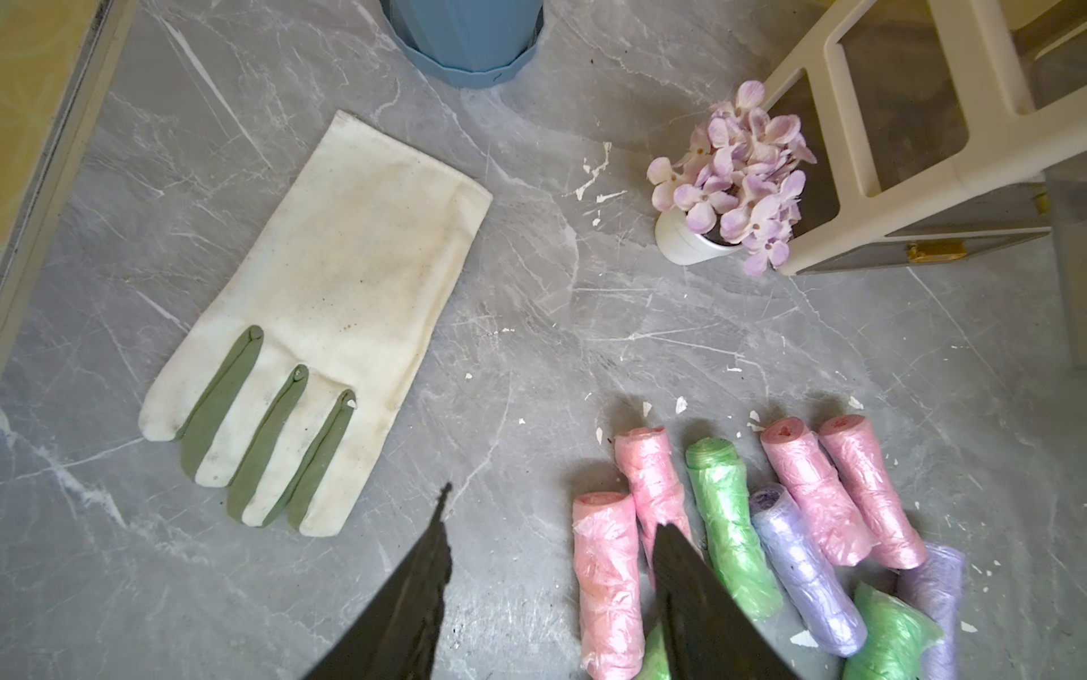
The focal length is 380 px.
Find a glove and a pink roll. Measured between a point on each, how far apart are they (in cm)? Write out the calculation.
Glove: at (277, 392), depth: about 24.4 cm
Pink roll: at (843, 536), depth: about 27.6 cm
Offset in the image plane: about 40.2 cm
Depth offset = 27.6 - 24.4 = 3.2 cm
Straight-line distance = sqrt(offset in the image plane^2 + depth offset^2) = sqrt(40.2^2 + 3.2^2) = 40.3 cm
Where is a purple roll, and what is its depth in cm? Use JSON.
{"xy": [801, 565], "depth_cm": 26.9}
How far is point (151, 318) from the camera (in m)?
0.248
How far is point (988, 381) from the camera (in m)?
0.362
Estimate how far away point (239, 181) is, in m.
0.272
